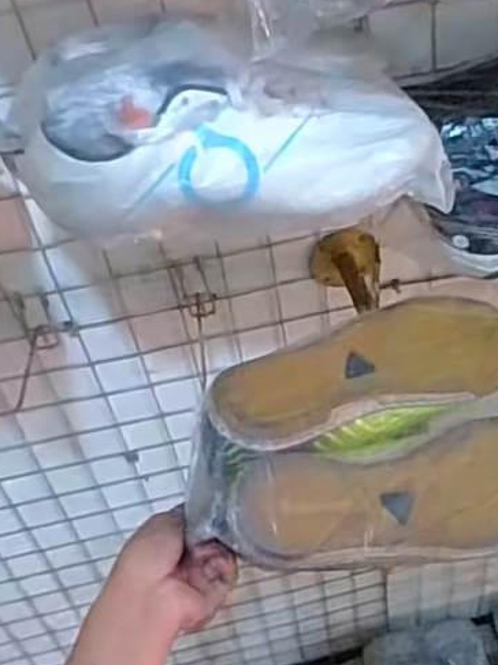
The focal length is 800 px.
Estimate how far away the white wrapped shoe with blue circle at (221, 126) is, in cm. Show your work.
Opposite edges: (0, 132), (438, 132)
Real size ≈ 27.7 cm
Size in the image = 438 - 0 = 438 px
Distance = focal length × real size / size in the image = 800 × 27.7 / 438 = 50.6 cm
